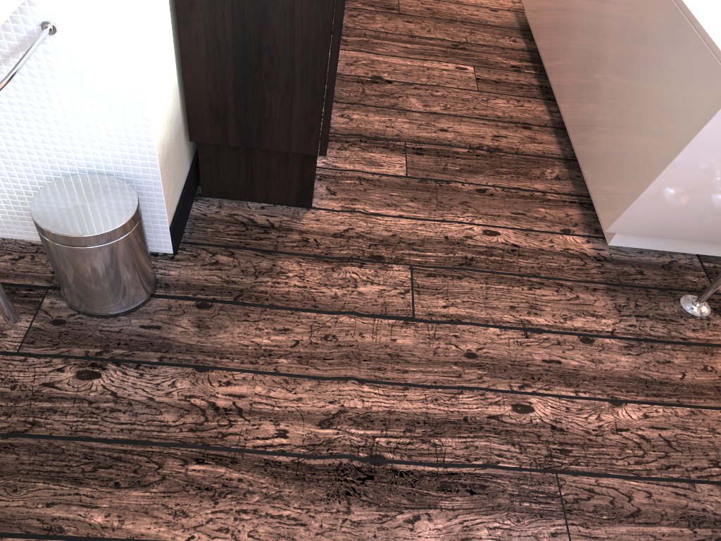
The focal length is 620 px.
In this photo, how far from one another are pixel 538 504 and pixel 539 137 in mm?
1430

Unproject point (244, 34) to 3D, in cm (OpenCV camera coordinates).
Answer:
(-26, -59, 142)

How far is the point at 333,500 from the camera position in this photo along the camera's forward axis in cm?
128

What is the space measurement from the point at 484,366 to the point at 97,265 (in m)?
0.92

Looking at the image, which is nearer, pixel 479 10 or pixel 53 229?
pixel 53 229

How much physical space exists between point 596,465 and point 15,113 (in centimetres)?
147

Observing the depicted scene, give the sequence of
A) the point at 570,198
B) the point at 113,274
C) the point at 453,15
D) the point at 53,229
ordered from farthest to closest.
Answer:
the point at 453,15, the point at 570,198, the point at 113,274, the point at 53,229

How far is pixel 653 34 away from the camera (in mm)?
1607

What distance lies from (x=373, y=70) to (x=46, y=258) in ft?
4.83

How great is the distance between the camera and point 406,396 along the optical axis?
4.78 ft

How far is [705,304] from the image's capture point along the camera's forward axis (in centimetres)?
178

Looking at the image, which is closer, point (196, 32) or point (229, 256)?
point (196, 32)

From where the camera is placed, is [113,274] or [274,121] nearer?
[113,274]

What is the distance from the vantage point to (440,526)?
127cm

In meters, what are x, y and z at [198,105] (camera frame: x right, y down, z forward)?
(-0.41, -0.48, 1.56)

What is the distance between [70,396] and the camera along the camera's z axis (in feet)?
4.41

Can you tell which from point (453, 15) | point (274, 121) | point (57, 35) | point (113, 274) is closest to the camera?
point (57, 35)

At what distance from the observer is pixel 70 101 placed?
1.28 metres

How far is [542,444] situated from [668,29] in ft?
3.47

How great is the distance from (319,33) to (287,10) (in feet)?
0.28

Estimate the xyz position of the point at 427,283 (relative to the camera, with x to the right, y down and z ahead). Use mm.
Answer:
(184, -33, 1706)

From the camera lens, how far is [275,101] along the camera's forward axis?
155cm

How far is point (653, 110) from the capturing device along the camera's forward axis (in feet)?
5.11
